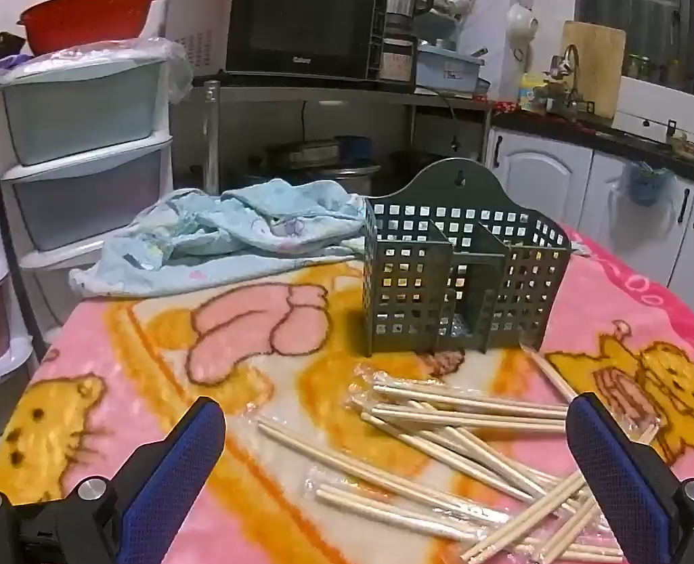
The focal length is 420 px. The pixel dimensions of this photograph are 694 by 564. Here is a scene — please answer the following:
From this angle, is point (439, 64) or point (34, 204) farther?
point (439, 64)

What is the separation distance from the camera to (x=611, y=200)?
1.264 metres

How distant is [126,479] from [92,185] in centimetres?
74.1

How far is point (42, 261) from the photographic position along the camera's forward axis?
0.601m

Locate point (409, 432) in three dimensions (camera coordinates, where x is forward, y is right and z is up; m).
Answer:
(0.275, 0.042, -0.105)

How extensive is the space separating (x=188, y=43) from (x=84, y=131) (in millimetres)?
341

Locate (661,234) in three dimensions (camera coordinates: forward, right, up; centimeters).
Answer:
(116.4, 110.4, 17.7)

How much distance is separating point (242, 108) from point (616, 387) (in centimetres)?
118.6

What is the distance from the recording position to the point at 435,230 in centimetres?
36.0

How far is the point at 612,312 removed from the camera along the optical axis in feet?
1.424

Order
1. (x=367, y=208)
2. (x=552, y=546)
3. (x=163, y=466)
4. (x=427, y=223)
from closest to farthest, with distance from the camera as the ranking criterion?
(x=163, y=466) < (x=552, y=546) < (x=367, y=208) < (x=427, y=223)

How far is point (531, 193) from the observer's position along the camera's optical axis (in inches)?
58.44

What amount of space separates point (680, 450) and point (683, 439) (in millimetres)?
18

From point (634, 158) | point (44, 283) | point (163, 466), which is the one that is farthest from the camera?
point (634, 158)

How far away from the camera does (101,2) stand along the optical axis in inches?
19.65

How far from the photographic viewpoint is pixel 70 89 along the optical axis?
52.2 cm

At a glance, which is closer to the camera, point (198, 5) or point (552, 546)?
point (552, 546)

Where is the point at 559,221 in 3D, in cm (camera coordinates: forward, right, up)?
(143.5, 80.4, 23.5)

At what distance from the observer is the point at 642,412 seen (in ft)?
0.937

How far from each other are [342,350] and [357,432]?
98 millimetres

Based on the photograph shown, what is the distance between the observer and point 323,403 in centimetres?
30.5

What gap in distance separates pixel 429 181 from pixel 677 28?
82.81 inches

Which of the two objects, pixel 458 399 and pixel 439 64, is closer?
pixel 458 399
